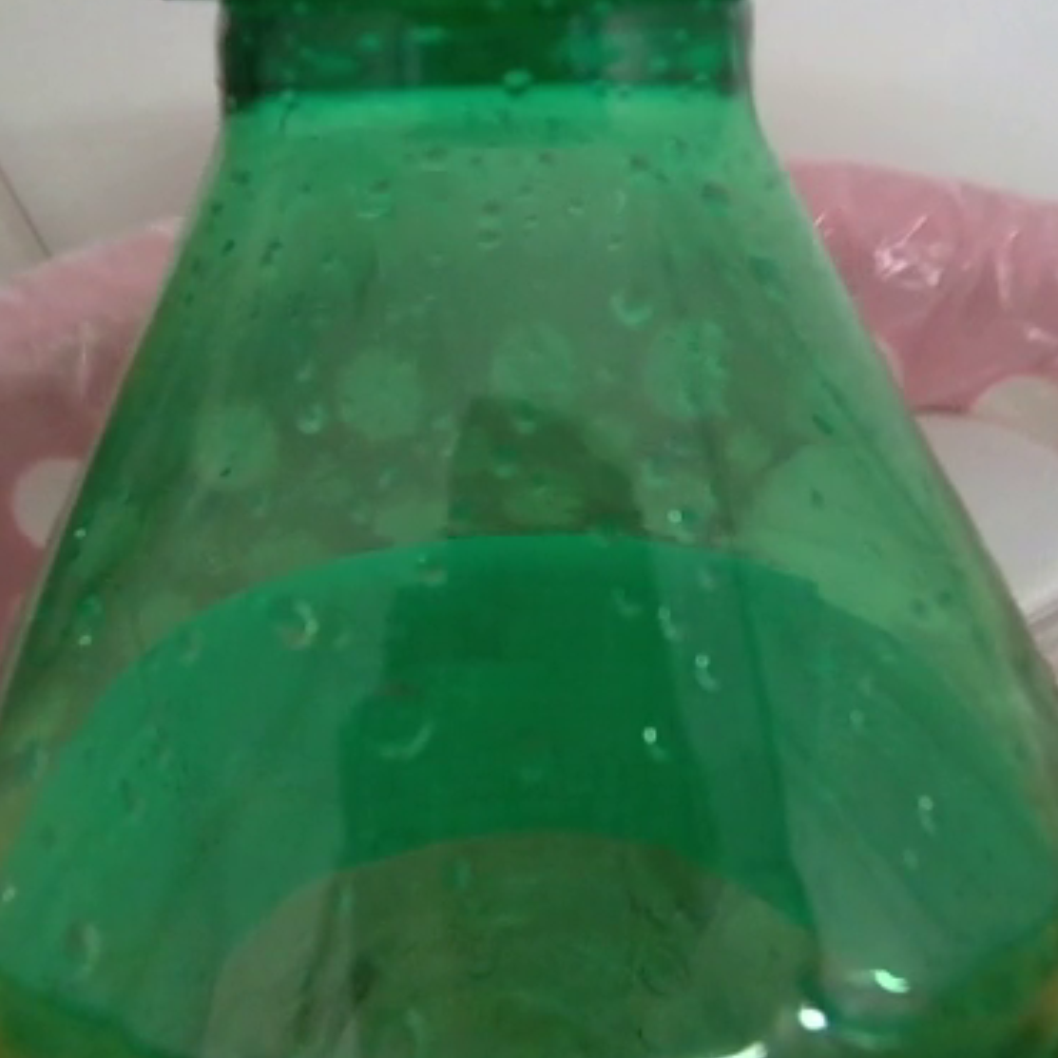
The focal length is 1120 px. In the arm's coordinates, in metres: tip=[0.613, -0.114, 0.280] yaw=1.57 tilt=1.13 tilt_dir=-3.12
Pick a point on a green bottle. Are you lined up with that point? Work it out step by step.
Green bottle: at (511, 571)
Where the gripper would land if lowered straight down: (536, 797)
Error right in the picture ≈ 0.000 m
Error up in the picture ≈ -0.003 m
Picture right, in the arm's axes = (cos(yaw), sin(yaw)) = (cos(1.57), sin(1.57)) = (0.001, 1.000)
Picture up, in the arm's axes = (-sin(yaw), cos(yaw)) = (-1.000, 0.001)
Move = error right * picture right + error up * picture up = 0.000 * (0.001, 1.000) + (-0.003) * (-1.000, 0.001) = (0.003, 0.000) m
Goal = tip + move = (0.613, -0.114) + (0.003, 0.000) = (0.616, -0.114) m
Distance to move = sqrt(0.003^2 + 0.000^2) = 0.003 m
Lined up (within 0.02 m)? 0.003 < 0.02, so yes
